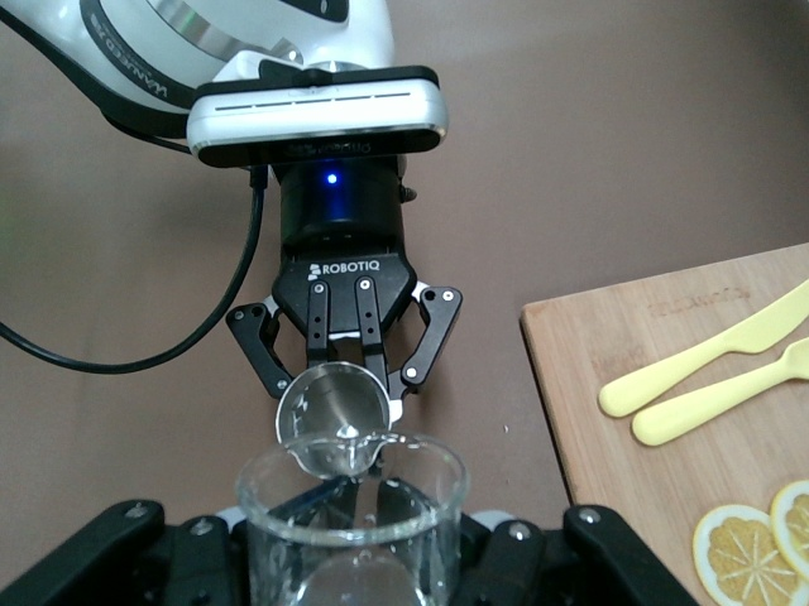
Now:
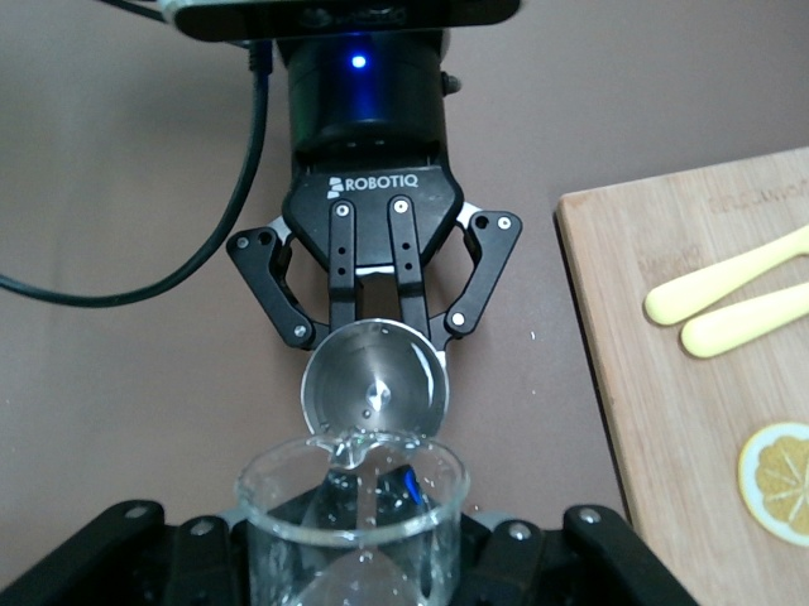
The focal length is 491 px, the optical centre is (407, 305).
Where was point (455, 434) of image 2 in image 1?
hidden
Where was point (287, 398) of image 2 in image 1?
hidden
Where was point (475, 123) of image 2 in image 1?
[451, 244]
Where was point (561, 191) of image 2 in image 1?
[524, 301]
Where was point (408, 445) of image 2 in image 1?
moved
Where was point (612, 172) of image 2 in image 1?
[568, 283]
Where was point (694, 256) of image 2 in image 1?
[639, 355]
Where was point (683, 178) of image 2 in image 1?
[625, 288]
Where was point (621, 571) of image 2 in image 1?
on the gripper
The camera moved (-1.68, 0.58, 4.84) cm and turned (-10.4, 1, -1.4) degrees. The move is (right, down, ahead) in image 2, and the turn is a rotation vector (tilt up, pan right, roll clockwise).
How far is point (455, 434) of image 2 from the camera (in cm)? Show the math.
In image 1: hidden, so can't triangulate
Estimated depth ≈ 29.3 cm
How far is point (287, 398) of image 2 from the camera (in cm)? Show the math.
In image 1: hidden, so can't triangulate
Estimated depth ≈ 31.1 cm
